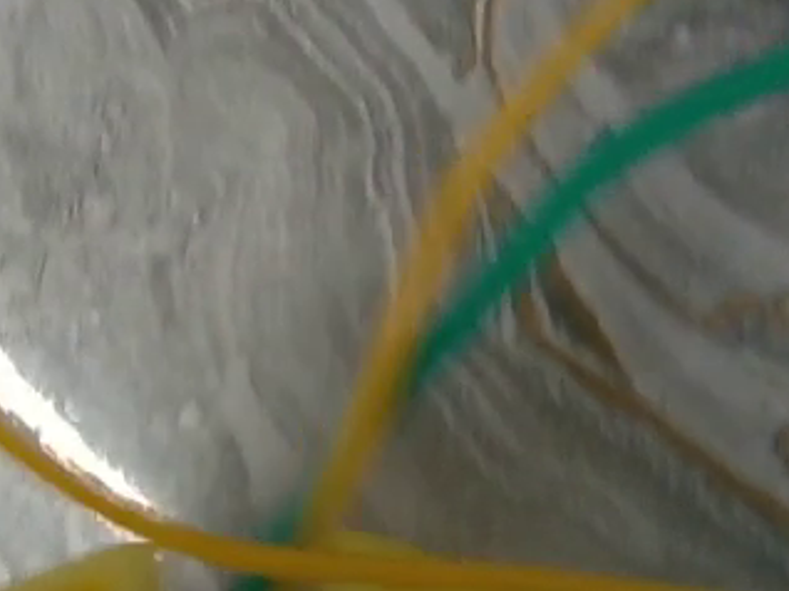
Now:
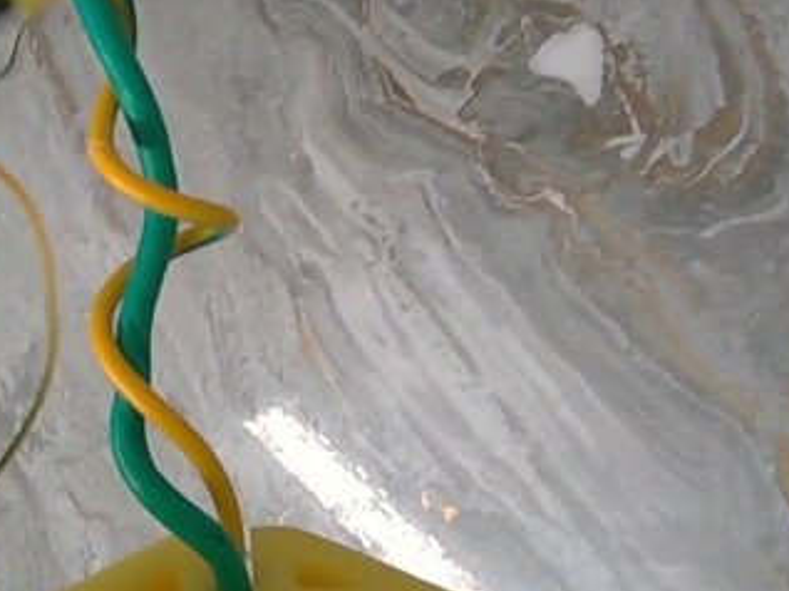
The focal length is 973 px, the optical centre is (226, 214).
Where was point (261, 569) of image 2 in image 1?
on the gripper
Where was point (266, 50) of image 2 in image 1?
[128, 76]
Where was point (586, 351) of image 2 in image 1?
out of view
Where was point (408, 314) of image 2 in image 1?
out of view
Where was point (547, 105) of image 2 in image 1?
out of view
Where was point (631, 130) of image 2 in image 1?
out of view
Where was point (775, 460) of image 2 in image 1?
out of view
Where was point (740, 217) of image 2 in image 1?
out of view
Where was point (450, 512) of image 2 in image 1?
out of view
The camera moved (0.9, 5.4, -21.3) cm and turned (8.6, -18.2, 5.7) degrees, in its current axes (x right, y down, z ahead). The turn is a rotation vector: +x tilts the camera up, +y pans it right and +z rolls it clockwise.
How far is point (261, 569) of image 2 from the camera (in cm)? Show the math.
Match in image 1: it moves with the camera, so can't triangulate
Estimated depth ≈ 8.2 cm
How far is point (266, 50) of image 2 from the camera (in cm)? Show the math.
Match in image 1: (128, 76)
Lens distortion: small
Corrected for the turn = (128, 76) rotated by (-8.6, 18.2, -5.7) degrees = (434, 218)
Shift in x = 434 − 266 = 168 px
Pixels from centre = 434 − 226 = 208 px
Depth = (focal length × move right − pixels from centre × move ahead) / shift = (973 × 0.9 − 208 × (-21.3)) / 168 = (875.7 − (-4430.4)) / 168 = 5306.1 / 168 = 31.6 cm
